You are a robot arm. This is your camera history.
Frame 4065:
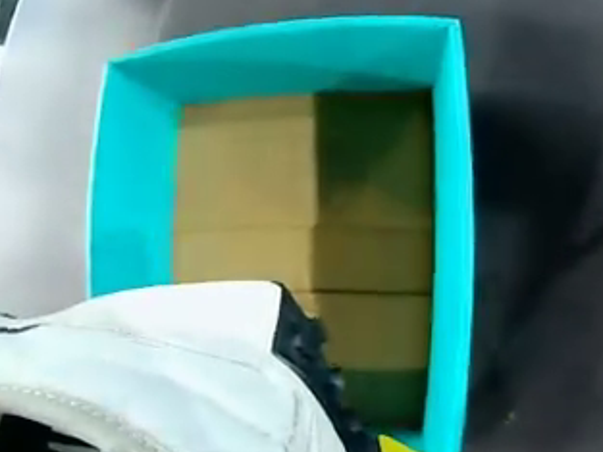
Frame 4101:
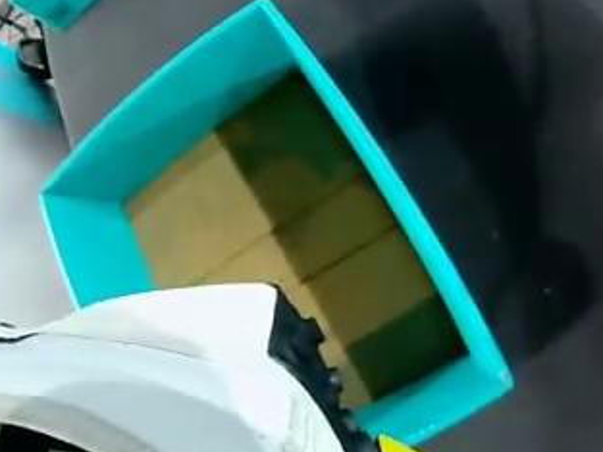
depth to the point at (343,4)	45.0 centimetres
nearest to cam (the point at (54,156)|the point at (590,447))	the point at (590,447)
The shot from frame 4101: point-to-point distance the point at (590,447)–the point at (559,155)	33.0 centimetres
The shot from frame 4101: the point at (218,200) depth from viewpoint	45.5 centimetres
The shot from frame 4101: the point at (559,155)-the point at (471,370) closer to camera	the point at (471,370)
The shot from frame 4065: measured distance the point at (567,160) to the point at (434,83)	16.6 centimetres
